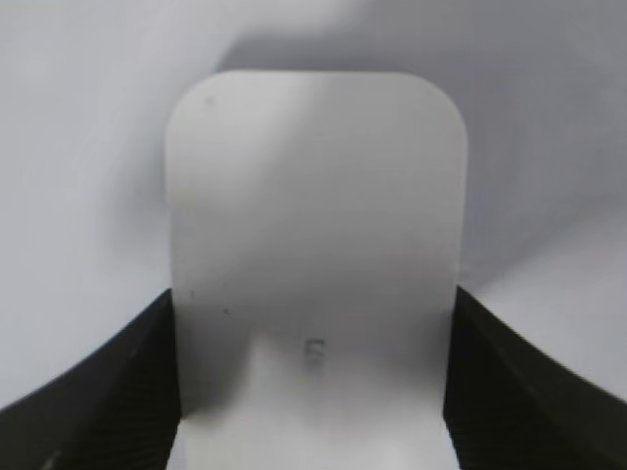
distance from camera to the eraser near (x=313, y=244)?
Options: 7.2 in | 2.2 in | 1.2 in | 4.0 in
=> 4.0 in
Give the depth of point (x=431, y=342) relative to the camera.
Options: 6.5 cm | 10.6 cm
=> 10.6 cm
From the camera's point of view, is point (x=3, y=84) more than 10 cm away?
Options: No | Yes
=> Yes
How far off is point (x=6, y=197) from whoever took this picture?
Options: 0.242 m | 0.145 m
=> 0.145 m
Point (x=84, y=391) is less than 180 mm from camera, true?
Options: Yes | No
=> Yes
